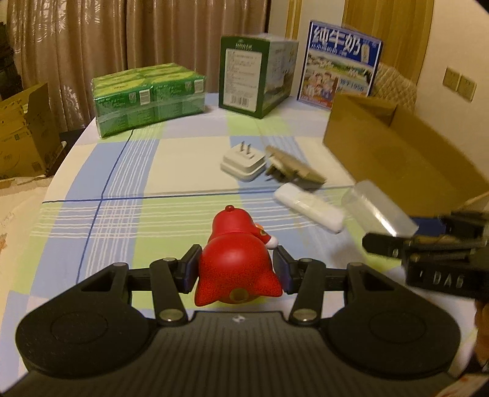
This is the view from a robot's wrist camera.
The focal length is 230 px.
How far is the white plug adapter at (243,162) from the cardboard box at (379,141)? I need it in m. Round it. My estimate is 0.23 m.
Can the hand, opened 0.031 m, get around the white plug adapter at (243,162)? No.
How far does the cardboard box at (379,141) lie from the point of view of this shot? I need it in m. Round it. I'd estimate 0.31 m.
